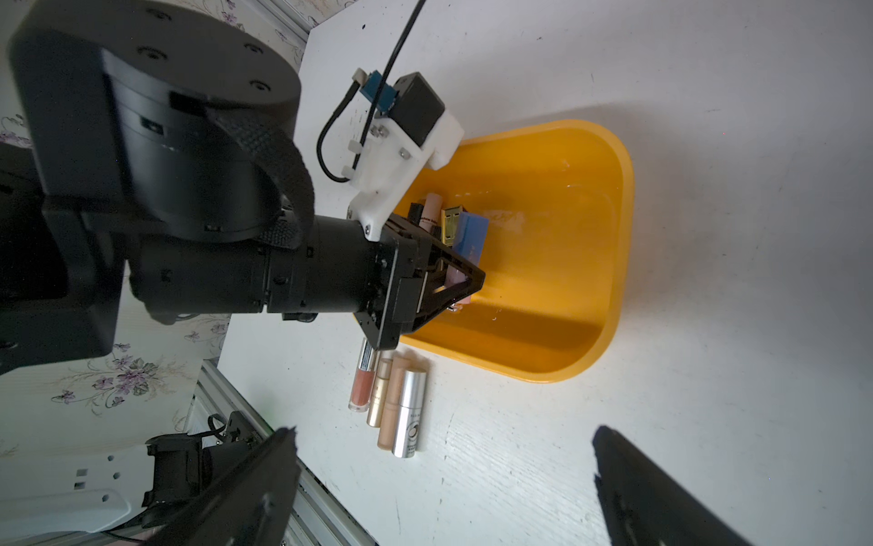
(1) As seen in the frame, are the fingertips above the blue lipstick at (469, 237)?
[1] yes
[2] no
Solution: [2]
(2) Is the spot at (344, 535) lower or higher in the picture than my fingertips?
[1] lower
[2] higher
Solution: [1]
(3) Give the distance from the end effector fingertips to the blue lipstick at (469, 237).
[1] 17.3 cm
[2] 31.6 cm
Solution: [1]
